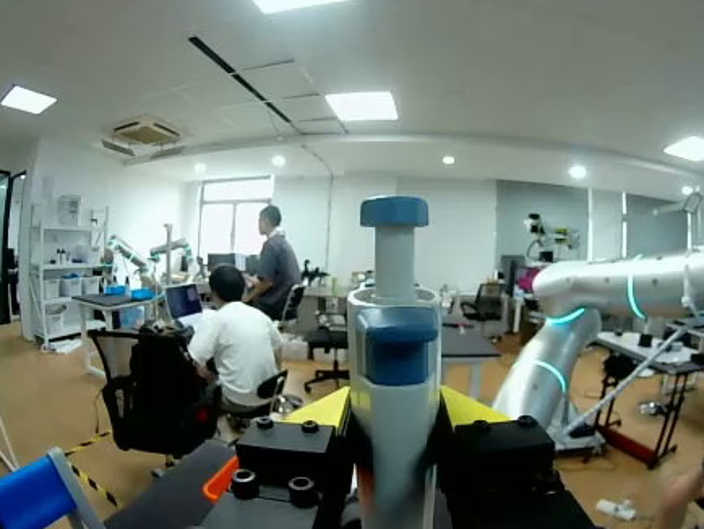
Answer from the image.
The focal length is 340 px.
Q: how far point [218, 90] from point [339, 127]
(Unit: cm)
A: 146.8 centimetres
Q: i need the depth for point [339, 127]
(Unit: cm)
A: I'd estimate 362.8 centimetres.
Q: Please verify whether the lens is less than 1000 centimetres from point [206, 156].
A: yes
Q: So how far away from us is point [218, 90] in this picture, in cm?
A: About 262.4 centimetres.
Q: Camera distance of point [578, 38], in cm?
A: 143.7 centimetres.
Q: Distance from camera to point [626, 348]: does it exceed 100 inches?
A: no
